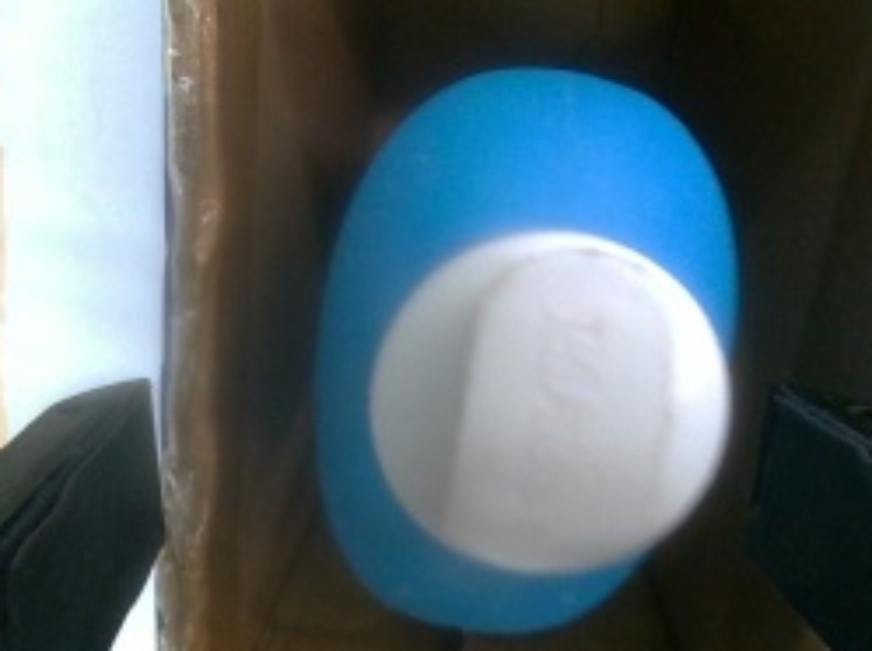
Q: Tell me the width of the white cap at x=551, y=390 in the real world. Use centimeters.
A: 4.1cm
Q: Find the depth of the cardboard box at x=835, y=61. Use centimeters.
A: 12.3cm
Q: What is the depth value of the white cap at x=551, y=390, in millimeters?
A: 86mm
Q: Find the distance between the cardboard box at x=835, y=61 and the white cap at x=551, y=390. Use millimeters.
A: 84mm
